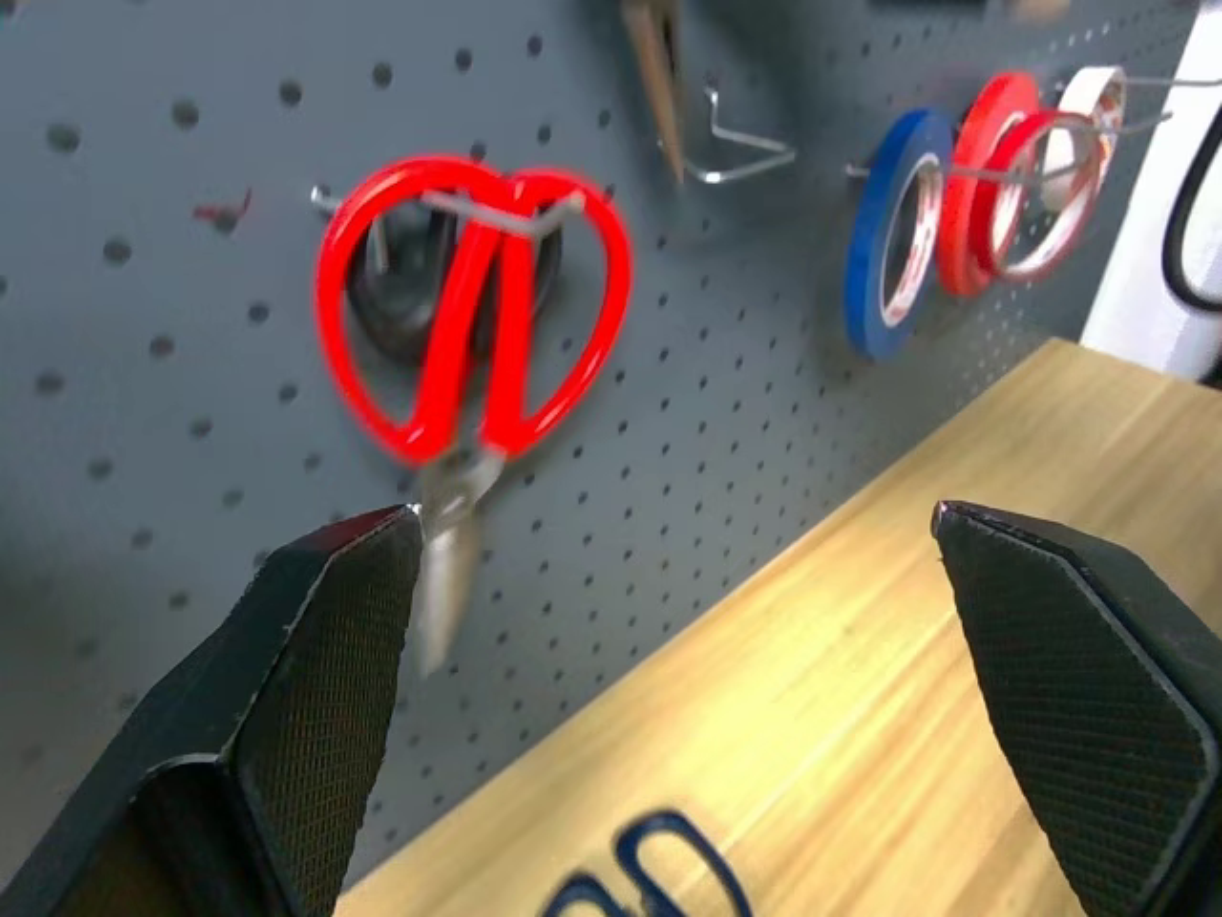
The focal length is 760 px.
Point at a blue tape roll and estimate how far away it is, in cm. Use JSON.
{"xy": [919, 144], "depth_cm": 32.4}
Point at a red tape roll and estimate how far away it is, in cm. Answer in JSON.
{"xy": [1007, 100], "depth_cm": 36.1}
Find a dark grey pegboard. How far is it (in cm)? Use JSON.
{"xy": [180, 438], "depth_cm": 19.8}
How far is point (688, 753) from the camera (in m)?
0.360
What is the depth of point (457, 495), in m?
0.260
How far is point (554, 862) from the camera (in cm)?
32.5
